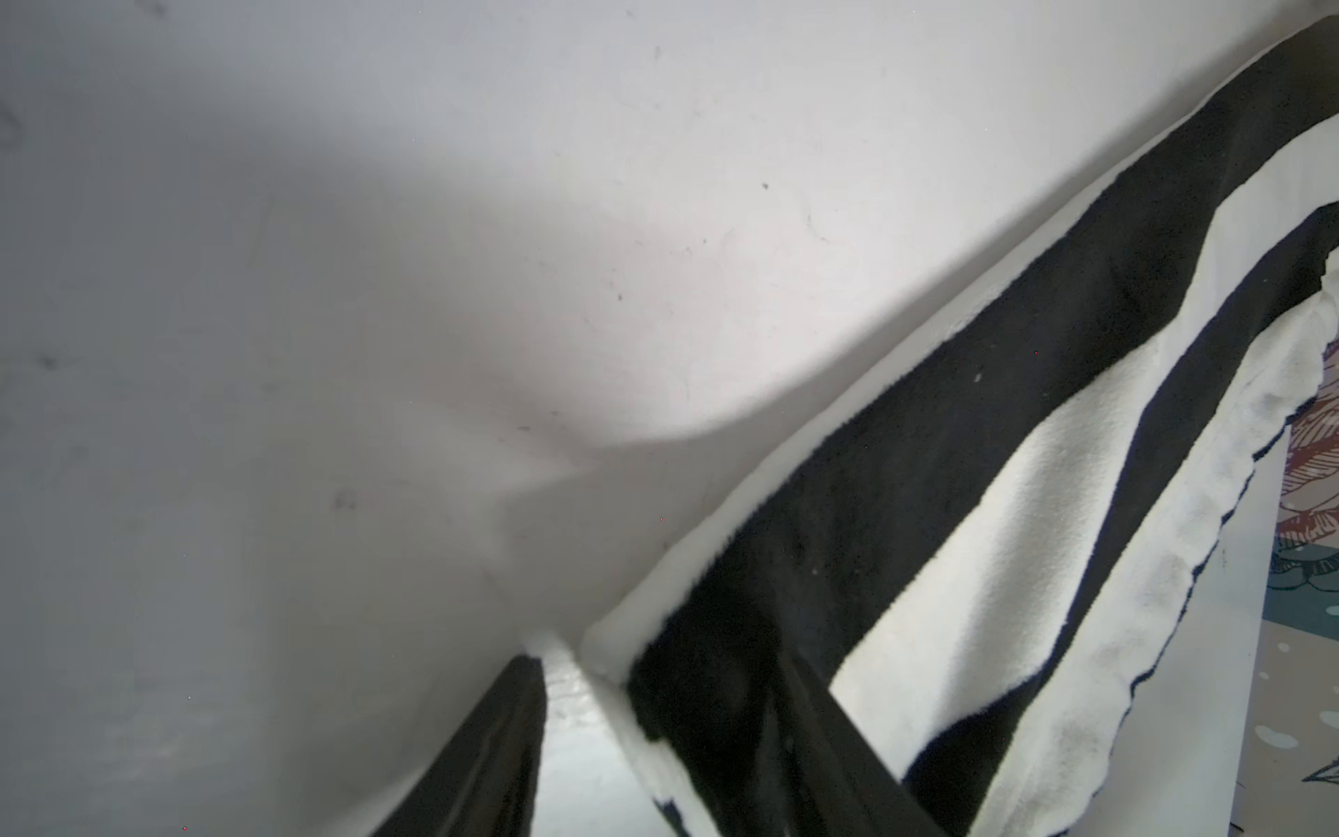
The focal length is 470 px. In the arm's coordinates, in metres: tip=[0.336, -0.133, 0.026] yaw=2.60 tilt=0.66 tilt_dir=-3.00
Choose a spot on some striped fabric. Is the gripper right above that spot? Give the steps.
Striped fabric: pixel (932, 588)
Where the gripper would land: (638, 648)
Gap right in the image ~ 0.104 m
Gap up in the image ~ -0.008 m (as if seen from straight overhead; perspective puts the point's pixel above the landing spot)
Image right, in the arm's axes = (cos(yaw), sin(yaw)) = (cos(2.60), sin(2.60)) = (-0.857, 0.516)
Image up, in the arm's axes = (-sin(yaw), cos(yaw)) = (-0.516, -0.857)
Move = gap right * image right + gap up * image up = 0.104 * (-0.857, 0.516) + (-0.008) * (-0.516, -0.857) = (-0.085, 0.061) m
Goal = tip + move = (0.336, -0.133) + (-0.085, 0.061) = (0.251, -0.072) m
Distance to move = sqrt((-0.085)**2 + 0.061**2) = 0.105 m
Lined up (within 0.02 m)? 0.105 >= 0.02, so no
